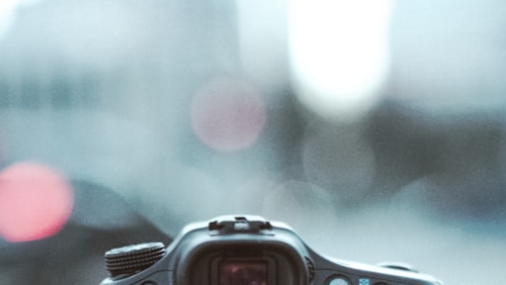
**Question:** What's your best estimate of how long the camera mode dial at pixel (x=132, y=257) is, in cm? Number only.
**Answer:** 2.2

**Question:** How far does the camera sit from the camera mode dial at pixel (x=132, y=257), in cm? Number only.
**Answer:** 50.1

